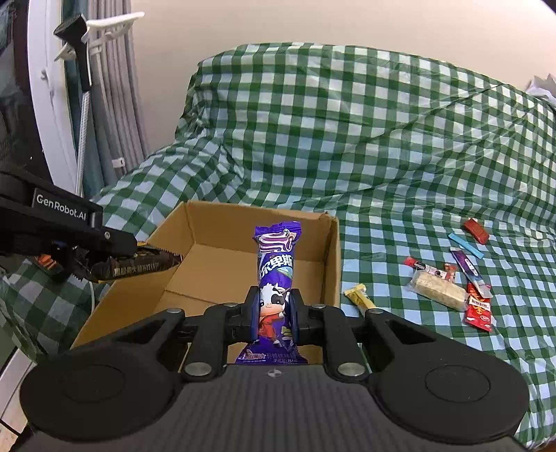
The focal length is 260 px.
The spot at (91, 183) lies at roughly 728 mm from the camera.
distance from the spot at (108, 388) to the spot at (325, 129) is roughly 669 mm
The scene depth at the spot at (125, 108) is 801 mm.
Subtracting the depth of the spot at (108, 388) from that of the spot at (398, 289) gives 400 mm.
Comparing how far the spot at (125, 176) and the spot at (325, 129) are from the camera, the nearer is the spot at (125, 176).
The spot at (373, 211) sits 636 mm from the camera.
